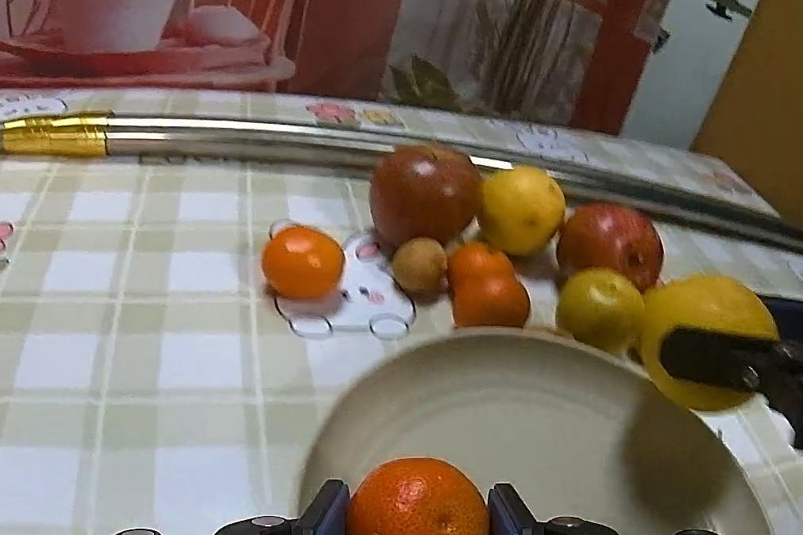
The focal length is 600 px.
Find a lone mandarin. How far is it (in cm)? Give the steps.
Position in the image: (303, 260)
Endpoints: (261, 256), (343, 272)
Size in pixels = sqrt((343 - 261)^2 + (272 - 256)^2) = 84 px
Physical size: about 3.8 cm
Distance = focal length * physical size / size in pixels = 600 * 3.8 / 84 = 27.1 cm
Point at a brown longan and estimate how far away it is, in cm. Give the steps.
Position in the image: (420, 267)
Endpoints: (419, 237), (419, 294)
Size in pixels = 294 - 237 = 57 px
Physical size: about 2.8 cm
Distance = focal length * physical size / size in pixels = 600 * 2.8 / 57 = 29.5 cm
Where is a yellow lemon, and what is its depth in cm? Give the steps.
Position in the image: (522, 209)
Endpoints: (522, 167), (522, 258)
Size in pixels = 258 - 167 = 91 px
Physical size: about 5.1 cm
Distance = focal length * physical size / size in pixels = 600 * 5.1 / 91 = 33.6 cm
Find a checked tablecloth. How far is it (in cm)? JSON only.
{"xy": [29, 375], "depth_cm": 20.2}
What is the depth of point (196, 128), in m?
0.333
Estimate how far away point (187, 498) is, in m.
0.188
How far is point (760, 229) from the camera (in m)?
0.472
